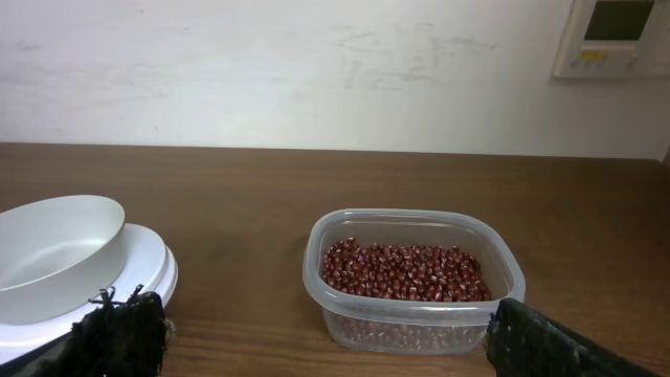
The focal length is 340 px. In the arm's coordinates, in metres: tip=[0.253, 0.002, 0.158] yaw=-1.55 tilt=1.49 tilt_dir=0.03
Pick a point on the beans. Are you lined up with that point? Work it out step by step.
Beans: pixel (403, 269)
Going straight down, the gripper lands: below the picture
Error right in the picture ≈ 0.056 m
Error up in the picture ≈ 0.146 m
Picture right, in the arm's axes = (cos(yaw), sin(yaw)) = (cos(-1.55), sin(-1.55)) = (0.021, -1.000)
Picture up, in the arm's axes = (-sin(yaw), cos(yaw)) = (1.000, 0.021)
Move = error right × picture right + error up × picture up = 0.056 × (0.021, -1.000) + 0.146 × (1.000, 0.021) = (0.147, -0.053) m
Goal = tip + move = (0.253, 0.002) + (0.147, -0.053) = (0.400, -0.051) m
Length of the move = √(0.147² + (-0.053)²) = 0.156 m
Lined up (within 0.02 m)? 0.156 ≥ 0.02, so no
